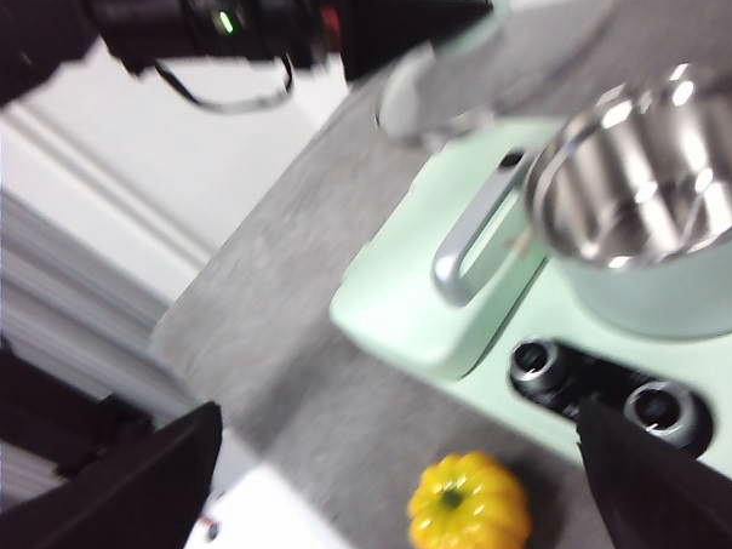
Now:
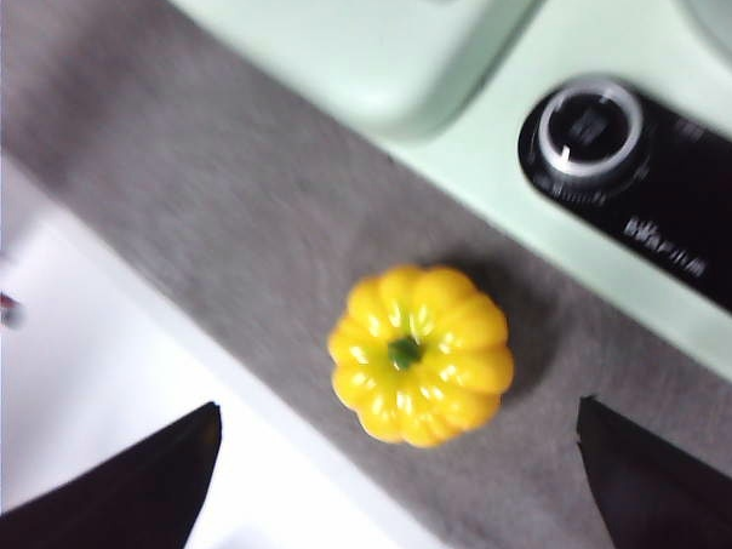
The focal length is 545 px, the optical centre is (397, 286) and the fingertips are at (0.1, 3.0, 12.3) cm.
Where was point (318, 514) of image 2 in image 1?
out of view
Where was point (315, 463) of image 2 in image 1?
out of view
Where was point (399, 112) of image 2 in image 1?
[442, 358]
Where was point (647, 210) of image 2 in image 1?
[575, 399]
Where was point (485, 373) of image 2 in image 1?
[500, 510]
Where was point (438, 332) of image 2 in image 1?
[471, 484]
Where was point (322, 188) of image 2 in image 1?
[415, 428]
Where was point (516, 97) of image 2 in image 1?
[506, 352]
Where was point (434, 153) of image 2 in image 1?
[464, 384]
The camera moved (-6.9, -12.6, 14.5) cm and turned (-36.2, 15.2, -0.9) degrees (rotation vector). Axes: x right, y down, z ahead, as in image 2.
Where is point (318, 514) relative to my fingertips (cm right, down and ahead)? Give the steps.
Match in image 1: out of view, so can't triangulate
Depth: about 29.1 cm
Right of the camera = (x - centre x) * depth / focal length = (318 - 397) * 29.1 / 545 = -4.2 cm
Down from the camera = (y - centre y) * depth / focal length = (514 - 286) * 29.1 / 545 = 12.2 cm
Offset = (right, down, depth) - fingertips = (-4.2, 12.2, 29.1) - (0.1, 3.0, 12.3) = (-4.3, 9.2, 16.8) cm
Between the fingers? no
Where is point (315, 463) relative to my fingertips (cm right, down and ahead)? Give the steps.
Match in image 1: out of view, so can't triangulate
Depth: about 29.4 cm
Right of the camera = (x - centre x) * depth / focal length = (315 - 397) * 29.4 / 545 = -4.4 cm
Down from the camera = (y - centre y) * depth / focal length = (463 - 286) * 29.4 / 545 = 9.5 cm
Offset = (right, down, depth) - fingertips = (-4.4, 9.5, 29.4) - (0.1, 3.0, 12.3) = (-4.5, 6.5, 17.1) cm
Between the fingers? no
